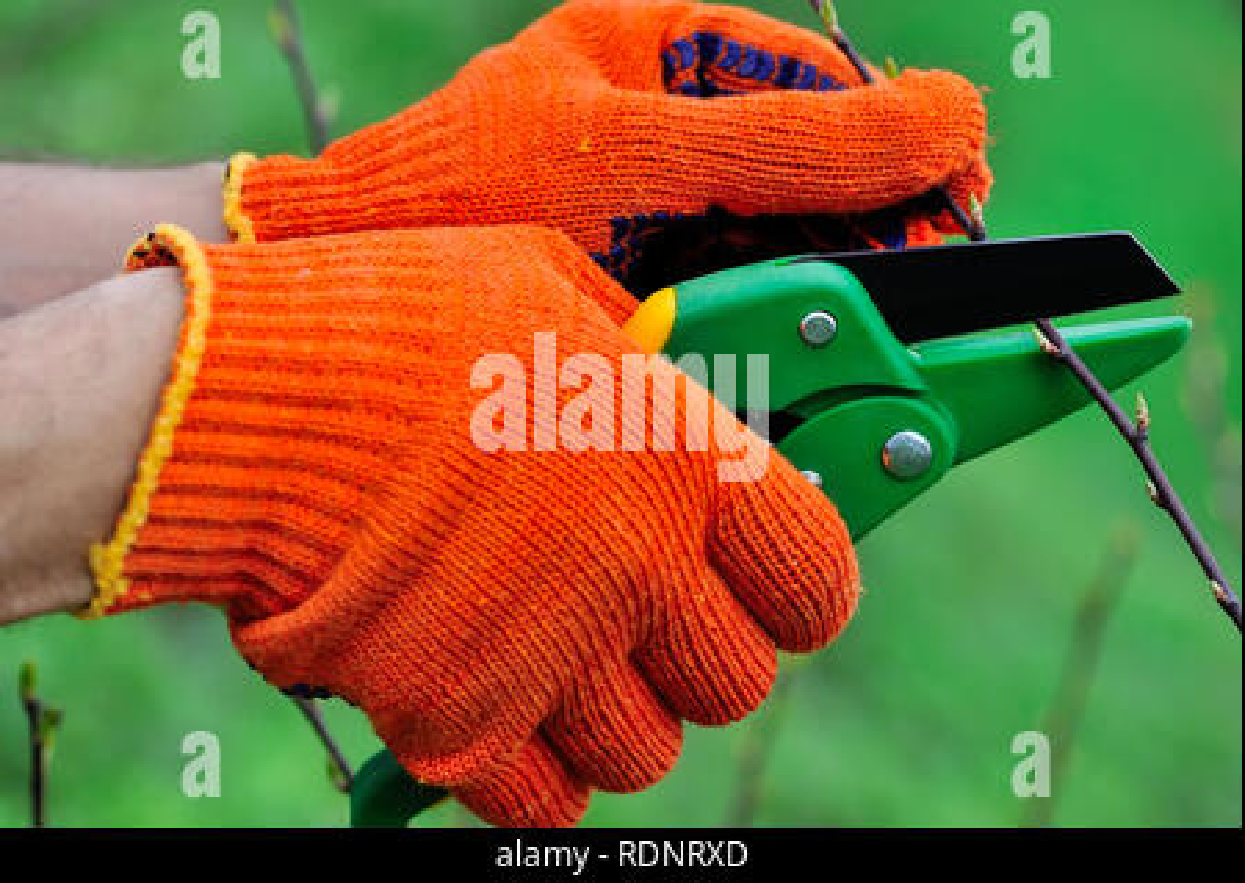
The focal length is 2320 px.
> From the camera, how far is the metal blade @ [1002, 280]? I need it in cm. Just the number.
55.8
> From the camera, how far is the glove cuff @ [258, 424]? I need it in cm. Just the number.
50.9
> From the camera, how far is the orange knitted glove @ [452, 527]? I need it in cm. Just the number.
51.2
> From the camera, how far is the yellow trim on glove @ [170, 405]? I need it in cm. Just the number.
50.3
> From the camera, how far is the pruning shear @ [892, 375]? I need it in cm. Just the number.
55.9
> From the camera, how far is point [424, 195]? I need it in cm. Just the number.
56.9
